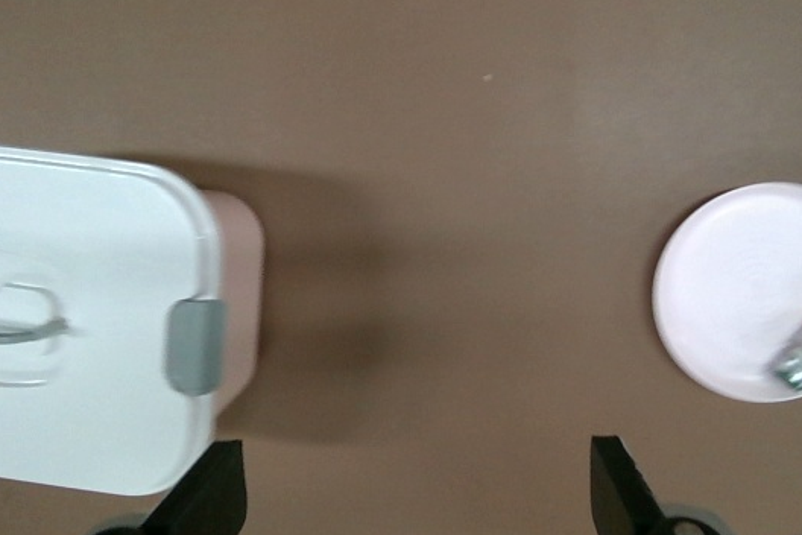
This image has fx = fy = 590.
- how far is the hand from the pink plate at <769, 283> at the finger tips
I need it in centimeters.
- About 43.9 cm from the pink plate at <769, 283>.
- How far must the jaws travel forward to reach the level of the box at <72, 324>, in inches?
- 9.6 in in the pointing direction.
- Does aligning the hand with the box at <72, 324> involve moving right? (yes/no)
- No.
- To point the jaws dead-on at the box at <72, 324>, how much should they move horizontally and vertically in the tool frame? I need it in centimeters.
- Shift 25.5 cm to the left and 3.1 cm down.
